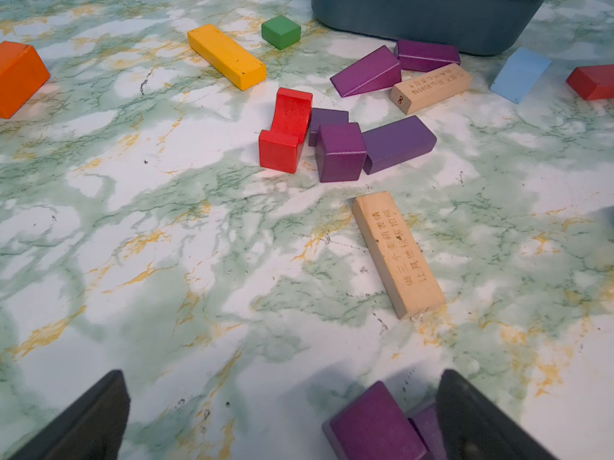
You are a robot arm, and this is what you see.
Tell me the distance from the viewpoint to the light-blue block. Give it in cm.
approx. 28.4 cm

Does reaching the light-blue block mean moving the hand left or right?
right

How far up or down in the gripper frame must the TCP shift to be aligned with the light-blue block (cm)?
up by 5.9 cm

